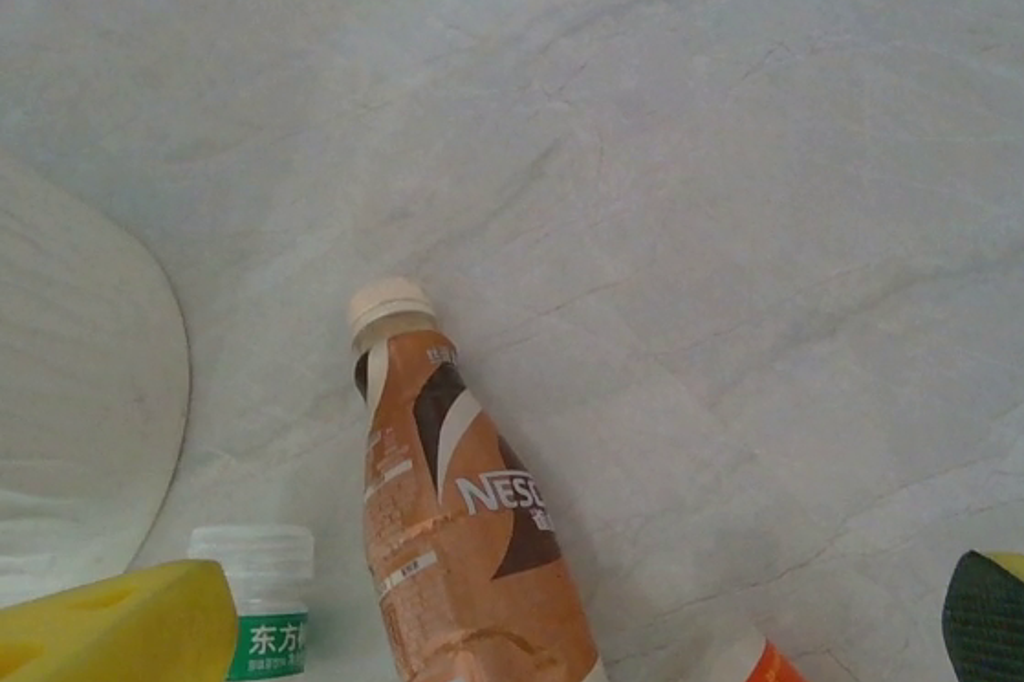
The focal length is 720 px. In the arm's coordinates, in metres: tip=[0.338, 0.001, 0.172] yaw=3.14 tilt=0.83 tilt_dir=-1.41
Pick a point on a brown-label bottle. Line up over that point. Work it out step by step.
Brown-label bottle: at (479, 596)
Spot straight below the gripper: (672, 590)
Offset right in the picture ≈ -0.049 m
Offset up in the picture ≈ -0.001 m
Picture right, in the arm's axes = (cos(yaw), sin(yaw)) = (cos(3.14), sin(3.14)) = (-1.000, 0.002)
Picture up, in the arm's axes = (-sin(yaw), cos(yaw)) = (-0.002, -1.000)
Move = offset right × picture right + offset up × picture up = -0.049 × (-1.000, 0.002) + (-0.001) × (-0.002, -1.000) = (0.049, 0.001) m
New position = tip + move = (0.338, 0.001) + (0.049, 0.001) = (0.387, 0.002) m
Length of the move = √(0.049² + 0.001²) = 0.049 m
Lined up before moving (within 0.02 m)? 0.049 ≥ 0.02, so no
